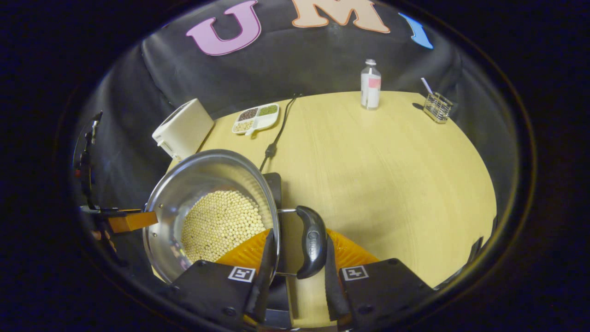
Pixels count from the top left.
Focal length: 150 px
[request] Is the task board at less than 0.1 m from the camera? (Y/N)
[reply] Not in the image.
[request] Depth reading at the bottle? Use meters.
[reply] 0.332 m.
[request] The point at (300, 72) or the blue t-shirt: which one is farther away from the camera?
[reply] Blue t-shirt not found.
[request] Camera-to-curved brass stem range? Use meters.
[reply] Not found.
